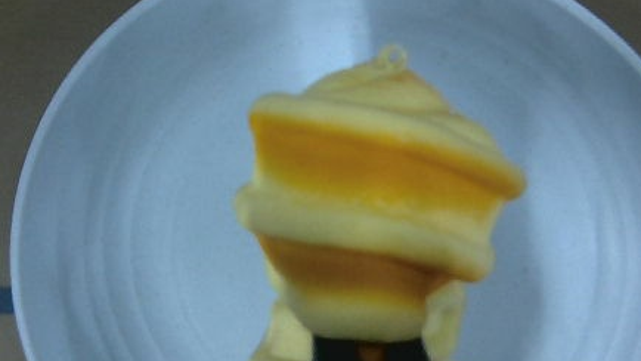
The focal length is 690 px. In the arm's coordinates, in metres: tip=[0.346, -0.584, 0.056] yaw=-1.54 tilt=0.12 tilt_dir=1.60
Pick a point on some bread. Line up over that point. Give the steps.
Bread: pixel (372, 194)
Where the gripper would land: (370, 250)
Gap right in the picture: about 0.004 m
Gap up in the picture: about 0.041 m
Picture right, in the arm's axes = (cos(yaw), sin(yaw)) = (cos(-1.54), sin(-1.54)) = (0.031, -1.000)
Picture up, in the arm's axes = (-sin(yaw), cos(yaw)) = (1.000, 0.031)
Move = gap right * picture right + gap up * picture up = 0.004 * (0.031, -1.000) + 0.041 * (1.000, 0.031) = (0.041, -0.003) m
Goal = tip + move = (0.346, -0.584) + (0.041, -0.003) = (0.387, -0.587) m
Distance to move = sqrt(0.041^2 + (-0.003)^2) = 0.041 m
Lined up already (within 0.02 m)? 0.041 >= 0.02, so no
